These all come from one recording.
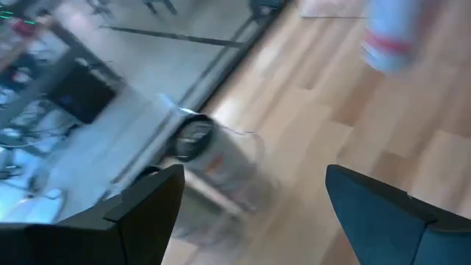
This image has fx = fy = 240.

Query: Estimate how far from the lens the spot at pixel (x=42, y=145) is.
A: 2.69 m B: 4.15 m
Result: A
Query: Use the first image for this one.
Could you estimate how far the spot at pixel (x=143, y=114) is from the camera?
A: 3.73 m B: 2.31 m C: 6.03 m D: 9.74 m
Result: B
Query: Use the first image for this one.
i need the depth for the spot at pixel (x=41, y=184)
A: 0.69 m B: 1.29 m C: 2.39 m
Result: C
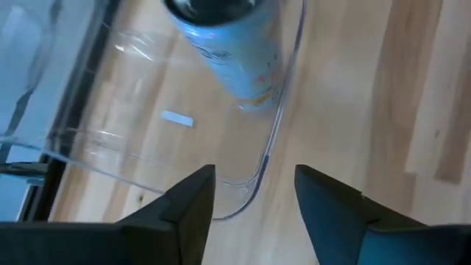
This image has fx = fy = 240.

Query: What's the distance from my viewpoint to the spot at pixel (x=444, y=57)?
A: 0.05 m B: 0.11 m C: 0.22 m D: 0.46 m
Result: C
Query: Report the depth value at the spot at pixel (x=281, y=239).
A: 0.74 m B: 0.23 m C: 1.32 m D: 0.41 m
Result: B
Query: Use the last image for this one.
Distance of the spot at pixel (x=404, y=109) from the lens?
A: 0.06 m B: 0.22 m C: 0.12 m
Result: B
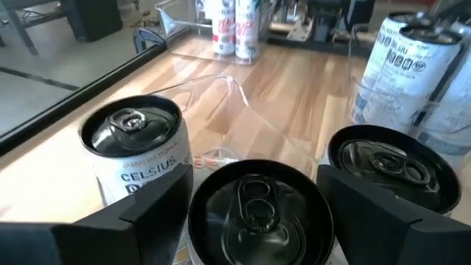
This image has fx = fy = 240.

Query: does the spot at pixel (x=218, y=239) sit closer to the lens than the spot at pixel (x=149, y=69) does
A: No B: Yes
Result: B
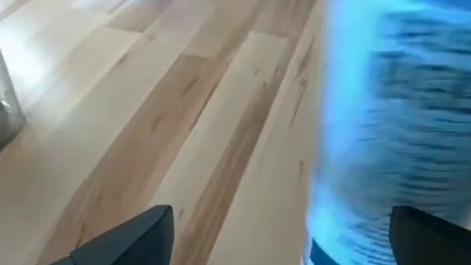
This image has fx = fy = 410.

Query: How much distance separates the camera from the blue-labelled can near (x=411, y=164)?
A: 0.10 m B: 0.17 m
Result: A
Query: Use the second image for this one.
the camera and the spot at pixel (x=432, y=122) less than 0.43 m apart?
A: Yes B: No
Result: A
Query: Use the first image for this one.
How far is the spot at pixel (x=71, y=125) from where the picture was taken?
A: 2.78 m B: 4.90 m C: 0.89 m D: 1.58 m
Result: A
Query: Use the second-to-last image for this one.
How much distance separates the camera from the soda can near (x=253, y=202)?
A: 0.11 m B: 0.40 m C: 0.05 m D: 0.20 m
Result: A
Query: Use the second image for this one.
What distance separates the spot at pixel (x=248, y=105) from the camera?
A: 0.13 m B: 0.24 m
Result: B
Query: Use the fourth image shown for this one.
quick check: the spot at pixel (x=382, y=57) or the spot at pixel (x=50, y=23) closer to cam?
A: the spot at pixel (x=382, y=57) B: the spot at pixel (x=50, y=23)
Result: A
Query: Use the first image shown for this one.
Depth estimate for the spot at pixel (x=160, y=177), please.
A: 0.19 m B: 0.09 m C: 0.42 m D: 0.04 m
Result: B
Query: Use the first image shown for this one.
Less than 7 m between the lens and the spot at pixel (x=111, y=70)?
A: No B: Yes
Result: B
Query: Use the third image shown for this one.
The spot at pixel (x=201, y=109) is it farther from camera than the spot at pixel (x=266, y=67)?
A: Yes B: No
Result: B
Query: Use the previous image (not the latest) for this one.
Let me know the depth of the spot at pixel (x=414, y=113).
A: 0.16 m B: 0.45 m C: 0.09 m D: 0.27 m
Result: D
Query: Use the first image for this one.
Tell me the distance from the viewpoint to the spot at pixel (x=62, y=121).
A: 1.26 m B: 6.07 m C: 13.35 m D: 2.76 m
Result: D
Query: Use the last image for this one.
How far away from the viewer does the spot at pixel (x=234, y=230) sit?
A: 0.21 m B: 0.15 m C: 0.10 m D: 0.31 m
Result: A
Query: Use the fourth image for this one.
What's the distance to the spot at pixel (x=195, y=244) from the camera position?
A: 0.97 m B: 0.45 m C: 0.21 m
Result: C
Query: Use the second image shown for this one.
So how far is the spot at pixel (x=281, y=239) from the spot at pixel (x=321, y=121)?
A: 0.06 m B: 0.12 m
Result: B
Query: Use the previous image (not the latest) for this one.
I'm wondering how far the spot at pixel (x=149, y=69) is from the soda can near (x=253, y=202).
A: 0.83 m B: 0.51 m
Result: B
